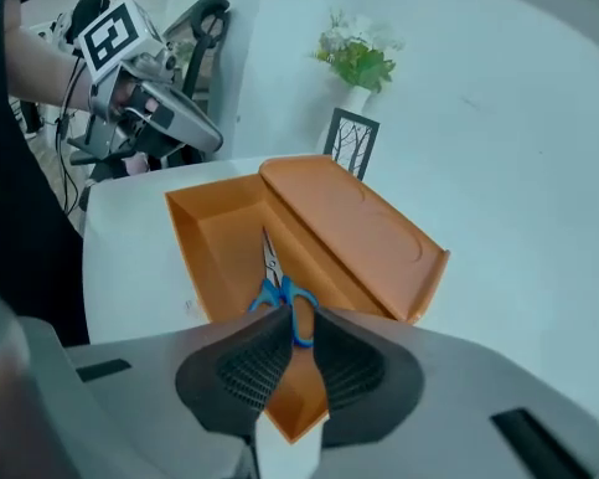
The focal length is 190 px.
If you measured straight from the lid near 352,222 to point 412,169 with a ruler, what would you get in centimeters? Answer in a sentence.
Measured in 3D, the distance from the lid near 352,222 to point 412,169 is 33.8 cm.
So how far away from us is point 279,186 in this picture in centimeters? Answer in a sentence.
The camera is separated from point 279,186 by 23.4 cm.
Depth check: which is nearer the camera, the lid near 352,222 or point 394,144? Answer in a sentence.
Of the two, the lid near 352,222 and point 394,144, the one nearest the camera is the lid near 352,222.
Between the scissors near 272,272 and the container near 212,243, what's the distance in centimeters? Answer in a sentence.
The distance separating the scissors near 272,272 and the container near 212,243 is roughly 8.3 cm.
How far is the container near 212,243 from me, looking through this camera in centimeters? Answer in a sentence.
Measured from the camera, the container near 212,243 is 22.3 cm away.
Is the camera more than 5.4 cm away from point 161,129? True or false?
true
From this vantage point, how far off is the scissors near 272,272 in centimeters? Answer in a sentence.
The estimated depth of the scissors near 272,272 from the camera is 21.9 cm.
What's the length of the vector from point 270,102 to point 151,295 in centimeters? Answer in a sentence.
Taking depth into account, point 270,102 and point 151,295 are 74.8 cm apart.
